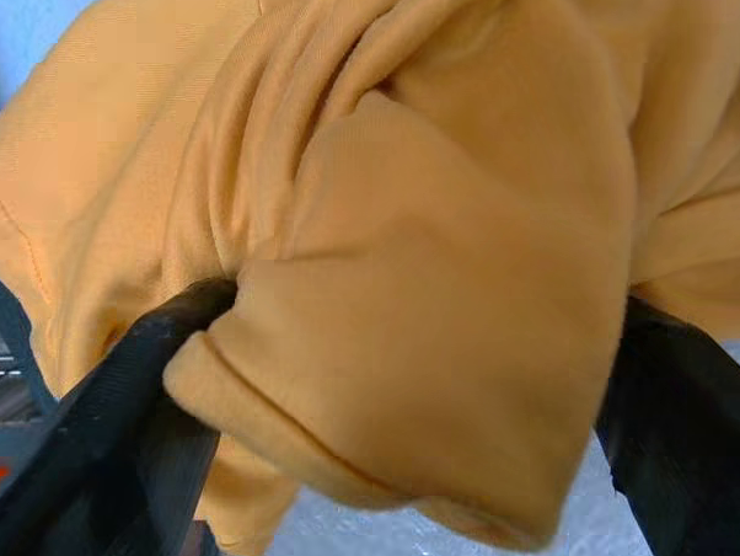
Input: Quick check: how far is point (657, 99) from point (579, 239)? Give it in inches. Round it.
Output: Around 1 in.
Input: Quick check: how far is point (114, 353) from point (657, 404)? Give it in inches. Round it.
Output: Around 3 in.
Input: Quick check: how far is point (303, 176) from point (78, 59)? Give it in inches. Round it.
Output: Around 3 in.
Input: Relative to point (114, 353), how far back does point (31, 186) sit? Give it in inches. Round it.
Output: Approximately 2 in.
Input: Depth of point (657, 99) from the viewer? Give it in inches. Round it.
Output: That's 3 in.
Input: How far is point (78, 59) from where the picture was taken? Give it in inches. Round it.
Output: The camera is 4 in from point (78, 59).
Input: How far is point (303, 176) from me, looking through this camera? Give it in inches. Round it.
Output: Roughly 3 in.
